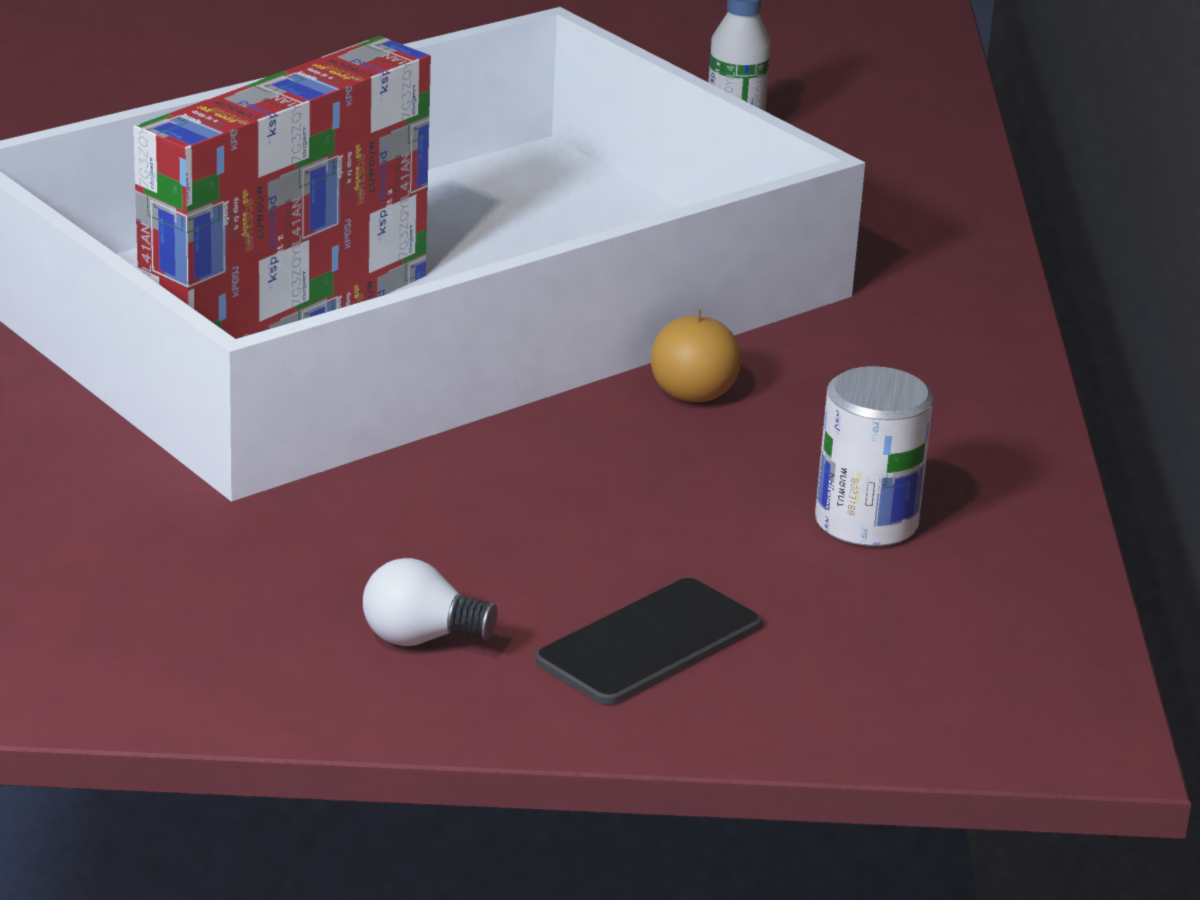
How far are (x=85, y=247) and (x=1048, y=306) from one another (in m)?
0.794

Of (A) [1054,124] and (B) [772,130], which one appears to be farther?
(A) [1054,124]

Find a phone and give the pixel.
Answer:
[647, 640]

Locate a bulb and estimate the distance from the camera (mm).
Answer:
(422,605), 1959 mm

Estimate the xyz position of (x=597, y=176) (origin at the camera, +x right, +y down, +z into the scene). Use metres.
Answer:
(-0.002, -0.241, 2.657)

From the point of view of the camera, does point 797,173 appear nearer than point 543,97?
Yes

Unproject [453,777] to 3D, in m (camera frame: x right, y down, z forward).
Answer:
(-0.091, 0.204, 1.877)

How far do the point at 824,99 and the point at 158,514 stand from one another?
0.967 m

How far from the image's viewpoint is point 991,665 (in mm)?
2006

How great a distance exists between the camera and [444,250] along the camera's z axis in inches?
98.85

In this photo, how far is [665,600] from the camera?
80.37 inches

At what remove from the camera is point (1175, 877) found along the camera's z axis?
229.4cm

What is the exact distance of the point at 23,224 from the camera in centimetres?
228.7

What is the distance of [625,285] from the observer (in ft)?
7.565

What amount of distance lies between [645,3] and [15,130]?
0.687 m

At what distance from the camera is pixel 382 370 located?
2.183 m

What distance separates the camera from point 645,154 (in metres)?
2.626

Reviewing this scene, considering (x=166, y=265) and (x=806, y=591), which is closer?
(x=806, y=591)

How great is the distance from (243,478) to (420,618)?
244 mm
